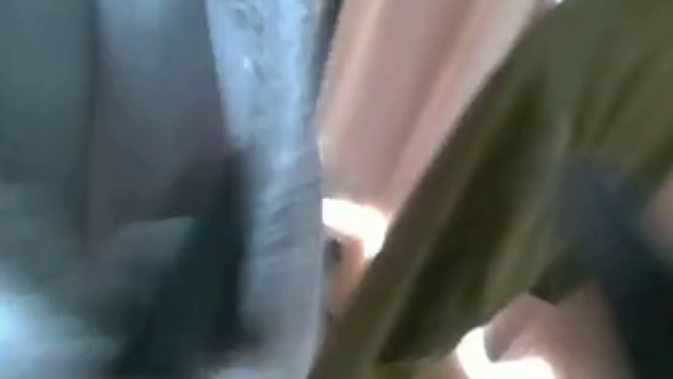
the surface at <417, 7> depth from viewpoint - 78.9 centimetres.
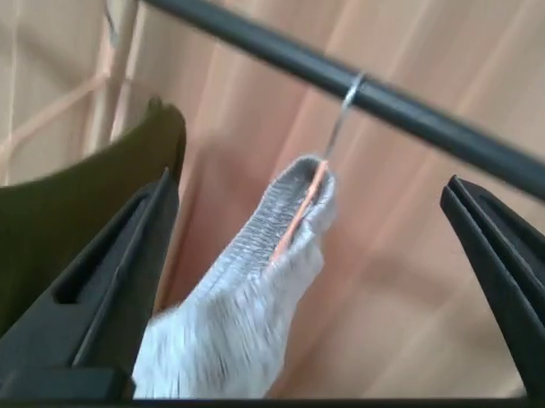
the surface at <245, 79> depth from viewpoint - 47.8 centimetres.
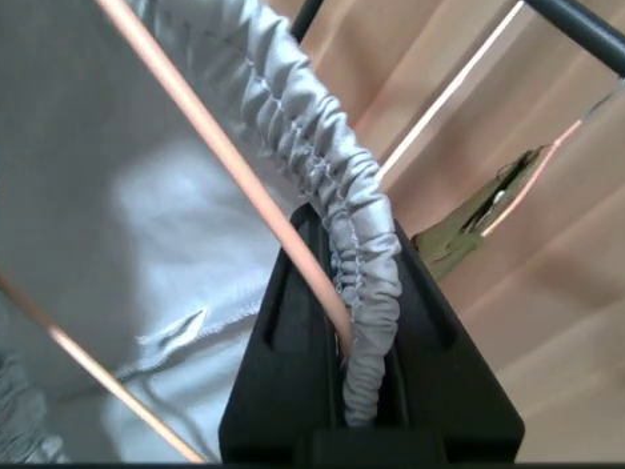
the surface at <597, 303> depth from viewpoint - 57.9 centimetres.
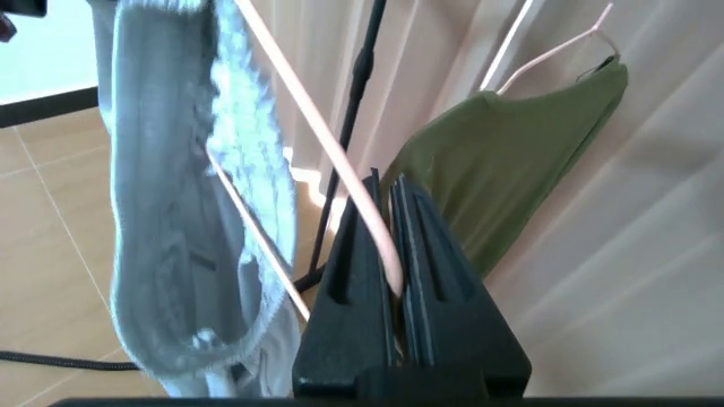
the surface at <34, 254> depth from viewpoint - 114.9 centimetres.
